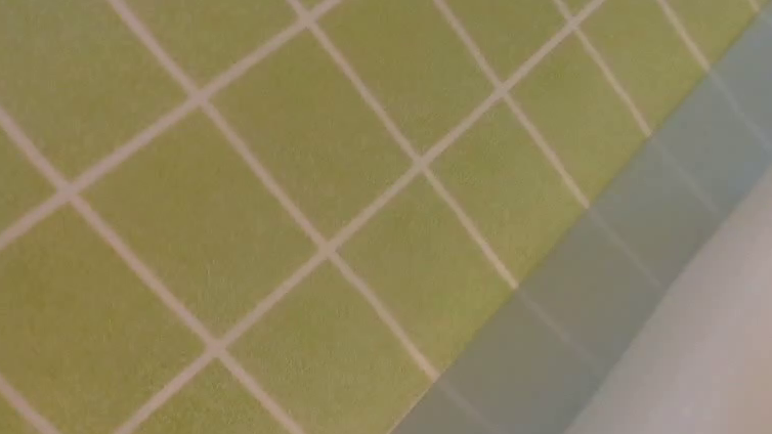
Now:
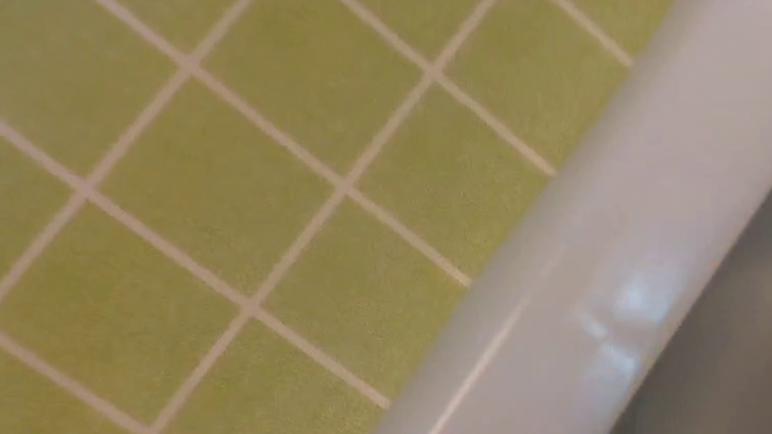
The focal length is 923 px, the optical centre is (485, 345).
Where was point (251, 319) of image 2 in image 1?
[214, 361]
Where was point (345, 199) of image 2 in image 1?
[326, 261]
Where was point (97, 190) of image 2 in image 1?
[81, 196]
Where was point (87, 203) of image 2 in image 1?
[68, 206]
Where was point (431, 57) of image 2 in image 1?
[419, 149]
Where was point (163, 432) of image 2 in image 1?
out of view
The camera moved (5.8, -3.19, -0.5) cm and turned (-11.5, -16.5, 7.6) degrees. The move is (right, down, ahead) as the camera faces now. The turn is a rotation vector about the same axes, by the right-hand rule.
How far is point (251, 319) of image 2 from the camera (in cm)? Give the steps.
Same point in image 1: (214, 361)
Lens distortion: small
Without the rotation = (214, 361) rotated by (11.5, 16.5, -7.6) degrees = (478, 194)
Disparity in x = 478 - 251 = 227 px
Pixels from centre = 478 - 485 = -7 px
Depth = (focal length * move right - pixels from centre * move ahead) / disparity = (923 * 5.8 - (-7) * (-0.5)) / 227 = (5353.4 - 3.5) / 227 = 5349.9 / 227 = 23.6 cm
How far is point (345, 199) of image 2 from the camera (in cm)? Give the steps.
Same point in image 1: (326, 261)
Lens distortion: small
Without the rotation = (326, 261) rotated by (11.5, 16.5, -7.6) degrees = (570, 74)
Disparity in x = 570 - 345 = 225 px
Pixels from centre = 570 - 485 = 85 px
Depth = (focal length * move right - pixels from centre * move ahead) / disparity = (923 * 5.8 - 85 * (-0.5)) / 225 = (5353.4 - (-42.5)) / 225 = 5395.9 / 225 = 24.0 cm
